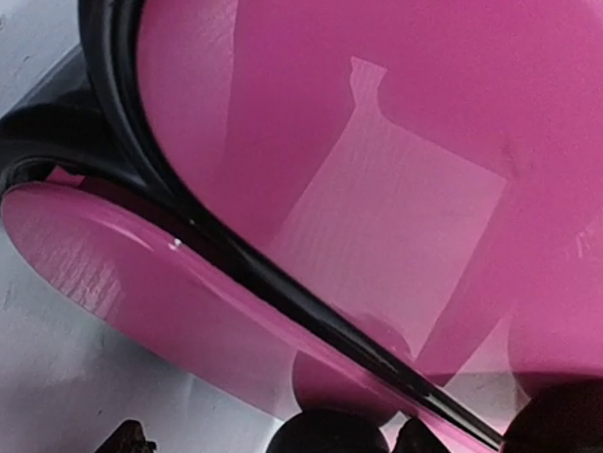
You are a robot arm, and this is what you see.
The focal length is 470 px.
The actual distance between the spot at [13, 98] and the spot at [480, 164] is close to 11.4 cm.
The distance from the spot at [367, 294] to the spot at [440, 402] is 3.3 cm.
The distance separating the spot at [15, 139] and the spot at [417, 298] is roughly 6.3 cm.
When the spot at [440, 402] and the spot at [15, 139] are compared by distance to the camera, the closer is the spot at [15, 139].
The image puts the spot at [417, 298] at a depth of 6.3 cm.
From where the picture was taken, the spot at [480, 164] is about 4.6 cm away.
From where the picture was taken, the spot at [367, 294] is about 6.5 cm away.
